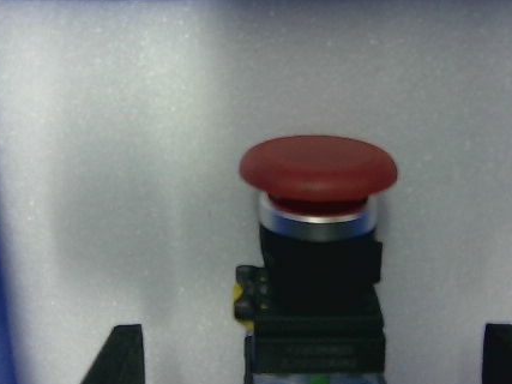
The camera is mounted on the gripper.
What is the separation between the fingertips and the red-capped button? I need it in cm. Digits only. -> 6.1
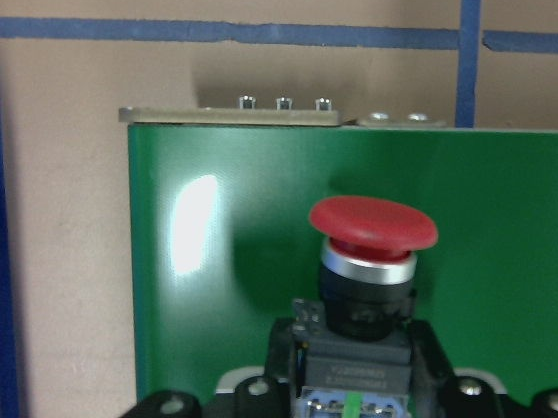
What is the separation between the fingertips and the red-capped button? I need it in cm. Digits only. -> 5.1
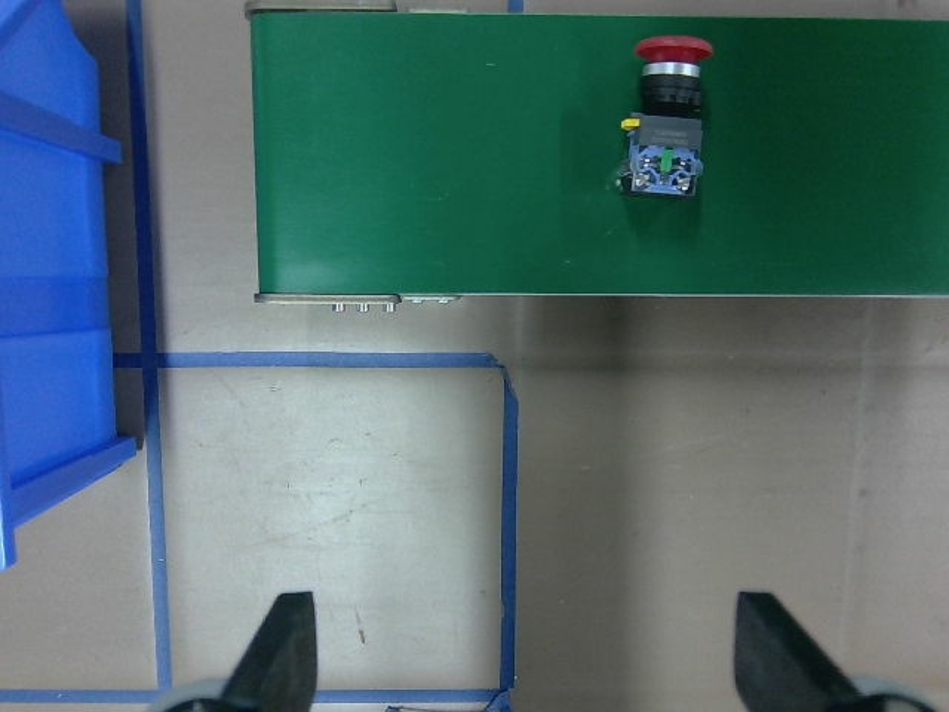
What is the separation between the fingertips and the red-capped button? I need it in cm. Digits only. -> 31.7
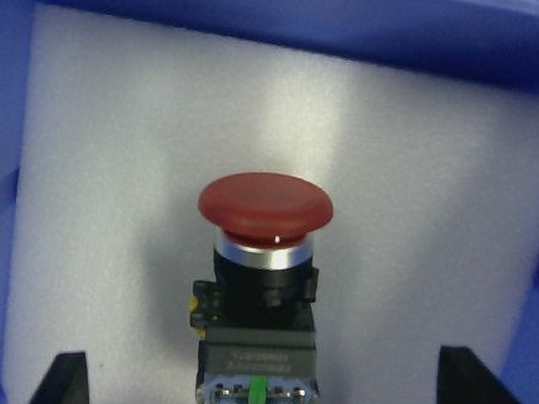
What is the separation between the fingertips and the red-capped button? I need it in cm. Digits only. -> 4.3
